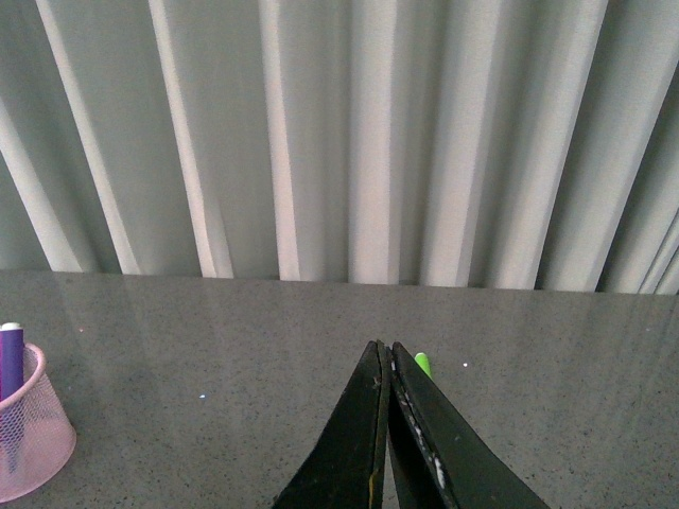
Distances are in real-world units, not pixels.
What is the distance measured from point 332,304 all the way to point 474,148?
281 millimetres

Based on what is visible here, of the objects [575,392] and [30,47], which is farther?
[30,47]

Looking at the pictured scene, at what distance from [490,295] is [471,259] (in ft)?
0.21

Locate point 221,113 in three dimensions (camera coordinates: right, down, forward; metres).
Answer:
(-0.158, -0.194, 0.561)

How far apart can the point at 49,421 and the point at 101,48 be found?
1.385 ft

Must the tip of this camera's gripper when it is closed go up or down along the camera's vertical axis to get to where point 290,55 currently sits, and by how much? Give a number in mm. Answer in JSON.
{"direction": "up", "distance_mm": 264}

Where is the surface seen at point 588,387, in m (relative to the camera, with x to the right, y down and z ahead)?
(0.270, 0.139, 0.455)

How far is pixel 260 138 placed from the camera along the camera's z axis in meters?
0.58

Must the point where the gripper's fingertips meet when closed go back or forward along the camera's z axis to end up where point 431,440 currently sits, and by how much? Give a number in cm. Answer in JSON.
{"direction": "back", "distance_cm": 3.3}

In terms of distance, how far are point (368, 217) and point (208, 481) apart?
38.3 centimetres

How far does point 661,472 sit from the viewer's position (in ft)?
1.20

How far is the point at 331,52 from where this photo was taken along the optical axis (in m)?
0.53

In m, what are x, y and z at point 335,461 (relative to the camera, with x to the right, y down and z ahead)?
(-0.001, 0.030, 0.063)

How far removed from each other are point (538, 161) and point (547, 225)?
0.308ft

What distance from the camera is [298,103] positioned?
533mm

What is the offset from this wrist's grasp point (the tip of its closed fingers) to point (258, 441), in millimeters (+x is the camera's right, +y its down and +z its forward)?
(-85, 149, 296)

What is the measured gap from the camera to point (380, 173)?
22.26 inches

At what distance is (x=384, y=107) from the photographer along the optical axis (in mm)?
519

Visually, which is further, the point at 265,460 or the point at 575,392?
the point at 575,392

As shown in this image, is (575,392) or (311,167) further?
(311,167)

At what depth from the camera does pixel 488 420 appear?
1.366ft

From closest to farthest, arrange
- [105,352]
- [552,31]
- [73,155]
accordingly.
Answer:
[552,31]
[105,352]
[73,155]

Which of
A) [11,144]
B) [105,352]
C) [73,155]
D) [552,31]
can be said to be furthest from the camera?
[73,155]

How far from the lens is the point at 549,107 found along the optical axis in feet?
1.63

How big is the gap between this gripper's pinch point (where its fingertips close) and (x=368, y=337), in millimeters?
441

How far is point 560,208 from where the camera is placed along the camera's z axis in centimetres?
58.7

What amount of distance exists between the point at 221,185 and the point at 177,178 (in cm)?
8.0
